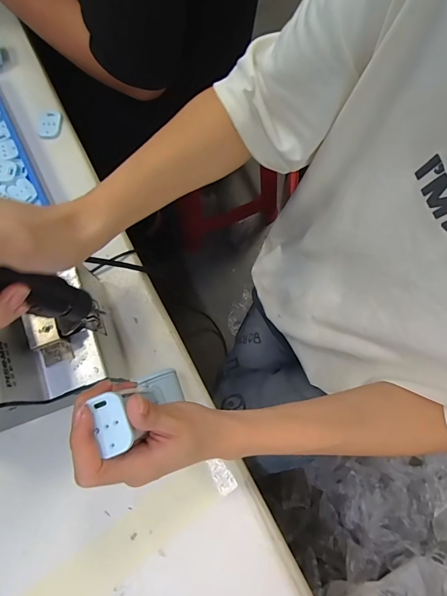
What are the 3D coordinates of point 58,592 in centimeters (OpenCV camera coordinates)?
(-15.5, 27.5, 33.3)

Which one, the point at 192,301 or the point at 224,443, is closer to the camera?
the point at 224,443

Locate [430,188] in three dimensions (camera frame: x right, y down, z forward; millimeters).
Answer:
(145, -77, 250)

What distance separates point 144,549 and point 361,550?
862 millimetres

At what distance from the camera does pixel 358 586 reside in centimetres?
91.3

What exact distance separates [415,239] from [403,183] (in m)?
0.05

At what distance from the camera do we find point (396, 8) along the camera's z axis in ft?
0.66

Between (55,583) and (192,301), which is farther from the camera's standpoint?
(192,301)

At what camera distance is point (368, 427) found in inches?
12.99

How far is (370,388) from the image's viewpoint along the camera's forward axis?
1.194ft

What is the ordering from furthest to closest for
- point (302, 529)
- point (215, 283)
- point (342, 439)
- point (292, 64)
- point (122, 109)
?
point (215, 283) → point (302, 529) → point (122, 109) → point (342, 439) → point (292, 64)

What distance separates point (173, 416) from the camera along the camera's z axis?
0.26 metres

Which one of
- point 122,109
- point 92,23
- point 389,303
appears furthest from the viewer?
point 122,109

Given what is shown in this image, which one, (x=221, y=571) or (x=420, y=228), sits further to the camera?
(x=221, y=571)

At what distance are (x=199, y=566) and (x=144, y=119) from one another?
2.026 feet

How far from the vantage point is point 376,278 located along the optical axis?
365 mm

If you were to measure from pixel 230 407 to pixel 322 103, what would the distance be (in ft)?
1.23

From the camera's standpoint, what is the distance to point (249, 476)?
372 millimetres

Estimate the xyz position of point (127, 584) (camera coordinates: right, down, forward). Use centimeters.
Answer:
(-9.1, 27.2, 33.8)

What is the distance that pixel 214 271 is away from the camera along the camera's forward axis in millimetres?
1182

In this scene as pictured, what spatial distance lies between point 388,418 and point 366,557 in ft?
2.84

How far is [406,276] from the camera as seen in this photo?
32.9 cm

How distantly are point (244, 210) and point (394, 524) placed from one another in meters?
0.98
